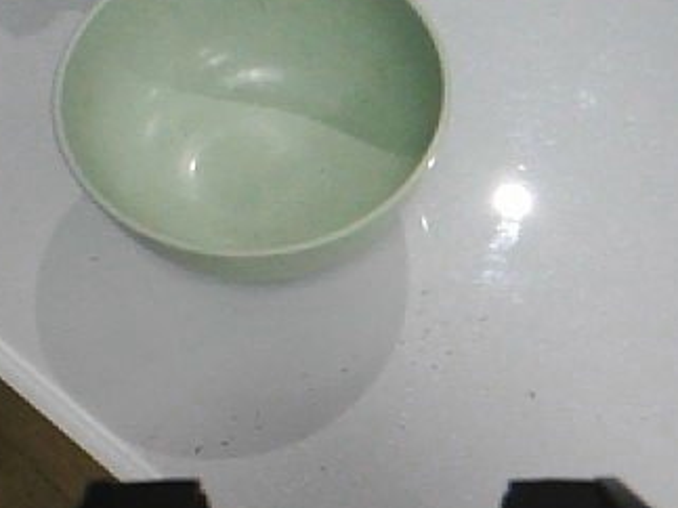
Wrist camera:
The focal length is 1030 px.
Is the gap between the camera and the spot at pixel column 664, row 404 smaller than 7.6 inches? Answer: No
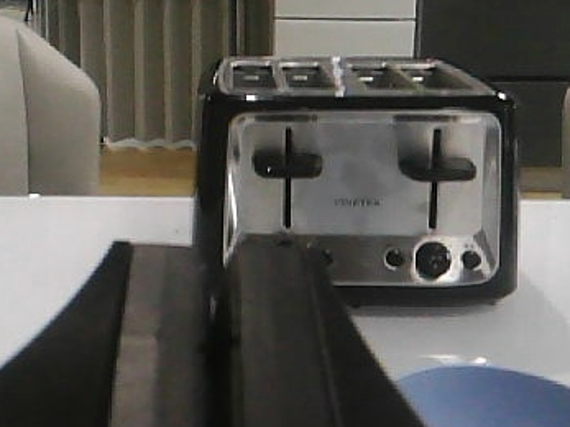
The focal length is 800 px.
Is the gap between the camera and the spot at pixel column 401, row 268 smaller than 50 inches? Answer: Yes
